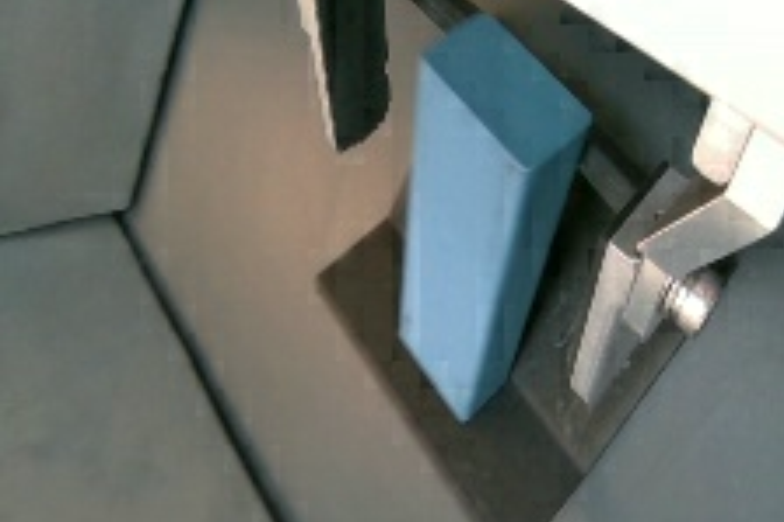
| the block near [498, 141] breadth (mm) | 44 |
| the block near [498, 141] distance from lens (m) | 0.129 |
